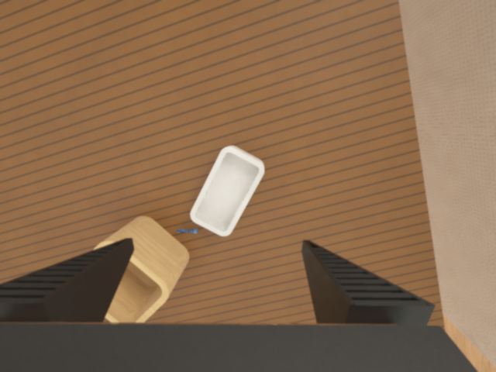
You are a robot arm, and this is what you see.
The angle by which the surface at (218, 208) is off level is 0 deg.
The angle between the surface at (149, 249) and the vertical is 0 deg.
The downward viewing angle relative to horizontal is 77 deg.
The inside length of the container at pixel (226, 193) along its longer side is 3.5 inches.
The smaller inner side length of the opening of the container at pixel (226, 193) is 1.7 inches.
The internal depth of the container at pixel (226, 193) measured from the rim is 0.7 inches.
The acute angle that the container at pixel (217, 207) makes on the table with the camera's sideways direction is 62 deg.
